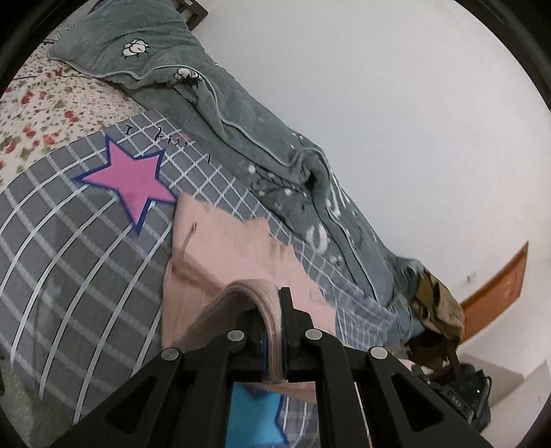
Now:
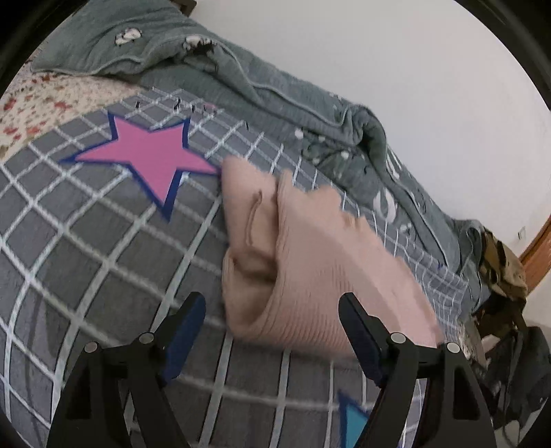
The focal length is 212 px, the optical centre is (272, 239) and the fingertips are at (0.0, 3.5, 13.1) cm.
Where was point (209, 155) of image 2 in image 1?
[172, 186]
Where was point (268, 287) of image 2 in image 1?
[196, 291]
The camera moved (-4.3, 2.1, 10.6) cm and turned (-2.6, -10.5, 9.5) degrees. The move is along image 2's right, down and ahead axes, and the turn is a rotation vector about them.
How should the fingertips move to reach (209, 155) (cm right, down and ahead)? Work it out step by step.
Match in image 1: (172, 186)
Lens distortion: large, but it mostly cancels out here
Without the rotation = (172, 186) rotated by (2.6, 10.5, -9.5) degrees = (208, 193)
Parallax in y = 193 - 155 = 38 px
Pixels from centre = 193 - 239 = -46 px
Depth = (focal length · move down - pixels from centre · move ahead) / parallax = (212 · 2.1 - (-46) · 10.6) / 38 = (445.2 - (-487.6)) / 38 = 932.8 / 38 = 24.5 cm
Right of the camera ≈ -7.9 cm
Down from the camera ≈ -10.6 cm
From the fingertips = (right, down, depth) - fingertips = (-7.9, -10.6, 24.5) - (0.0, 3.5, 13.1) = (-7.9, -14.1, 11.4) cm
Between the fingers? no
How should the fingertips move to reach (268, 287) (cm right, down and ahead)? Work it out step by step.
Match in image 1: (196, 291)
Lens distortion: too large to triangulate
Estimated depth ≈ 14.3 cm
Right of the camera = (x - centre x) · depth / focal length = (268 - 272) · 14.3 / 212 = -0.3 cm
Down from the camera = (y - centre y) · depth / focal length = (287 - 239) · 14.3 / 212 = 3.2 cm
From the fingertips = (right, down, depth) - fingertips = (-0.3, 3.2, 14.3) - (0.0, 3.5, 13.1) = (-0.3, -0.3, 1.2) cm
Between the fingers? maybe
